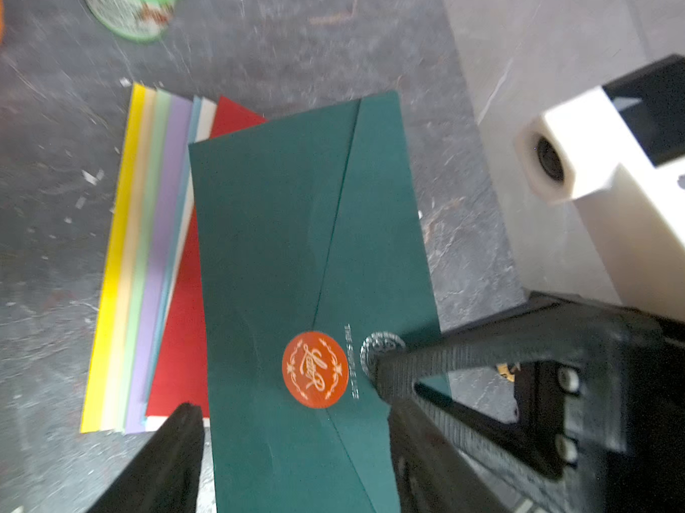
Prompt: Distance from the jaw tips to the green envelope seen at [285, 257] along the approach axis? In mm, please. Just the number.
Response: 64

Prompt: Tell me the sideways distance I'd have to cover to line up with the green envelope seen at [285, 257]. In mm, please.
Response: left: 5

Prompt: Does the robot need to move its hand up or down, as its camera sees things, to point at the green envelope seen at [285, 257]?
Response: up

